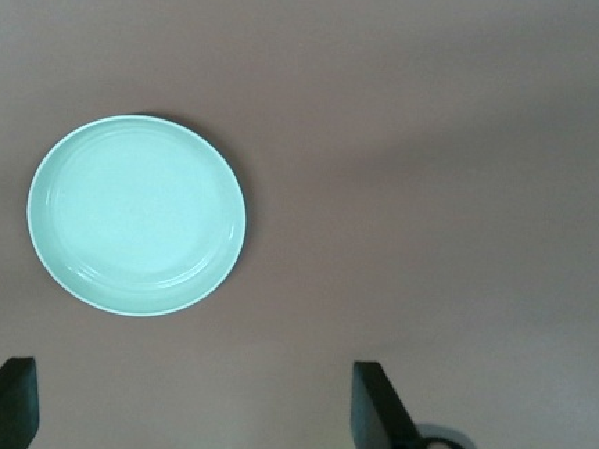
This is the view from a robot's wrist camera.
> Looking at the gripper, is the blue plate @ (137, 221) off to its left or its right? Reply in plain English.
Relative to the gripper, the blue plate is on the left.
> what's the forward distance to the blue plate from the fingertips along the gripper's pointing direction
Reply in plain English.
Ignoring sideways offset, the blue plate is ahead of the fingertips along the approach axis by 34.5 centimetres.
